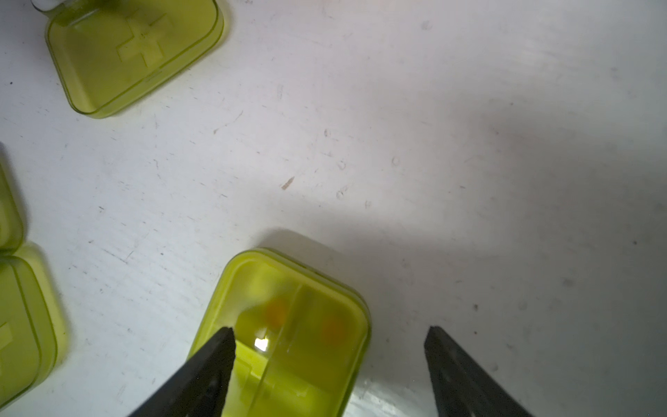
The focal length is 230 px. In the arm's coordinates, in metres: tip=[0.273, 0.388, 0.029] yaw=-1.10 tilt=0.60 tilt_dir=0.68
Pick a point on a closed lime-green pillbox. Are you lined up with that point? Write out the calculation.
Closed lime-green pillbox: at (289, 336)
Going straight down, the gripper lands at: (333, 337)
Error right in the picture: about -0.019 m
Error up in the picture: about 0.001 m
Picture right, in the arm's axes = (cos(yaw), sin(yaw)) = (cos(-1.10), sin(-1.10)) = (0.454, -0.891)
Picture up, in the arm's axes = (-sin(yaw), cos(yaw)) = (0.891, 0.454)
Move = error right * picture right + error up * picture up = -0.019 * (0.454, -0.891) + 0.001 * (0.891, 0.454) = (-0.008, 0.017) m
Goal = tip + move = (0.273, 0.388) + (-0.008, 0.017) = (0.265, 0.405) m
Length of the move = sqrt((-0.008)^2 + 0.017^2) = 0.019 m
Lined up (within 0.02 m)? 0.019 < 0.02, so yes
